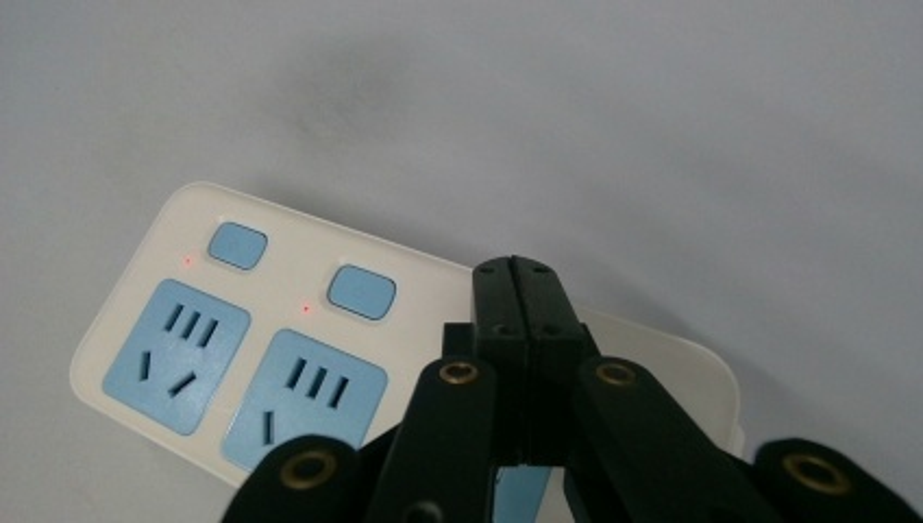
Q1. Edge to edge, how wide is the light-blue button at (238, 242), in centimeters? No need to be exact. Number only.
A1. 1

